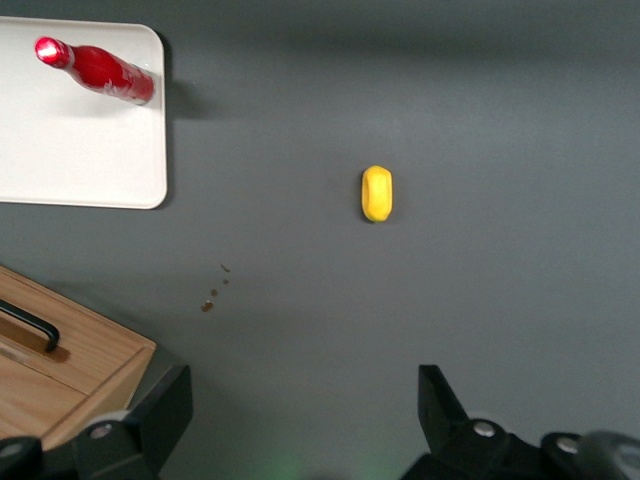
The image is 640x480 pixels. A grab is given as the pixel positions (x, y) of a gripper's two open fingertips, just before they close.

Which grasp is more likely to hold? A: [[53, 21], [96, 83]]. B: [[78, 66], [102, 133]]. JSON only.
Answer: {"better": "A", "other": "finger_hits_object"}

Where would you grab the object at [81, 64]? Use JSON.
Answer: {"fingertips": [[62, 85], [88, 43]]}

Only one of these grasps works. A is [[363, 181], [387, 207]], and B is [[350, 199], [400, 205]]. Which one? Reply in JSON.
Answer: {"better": "B", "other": "too_narrow"}

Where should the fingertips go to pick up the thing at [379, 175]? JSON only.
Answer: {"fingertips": [[355, 194], [395, 193]]}

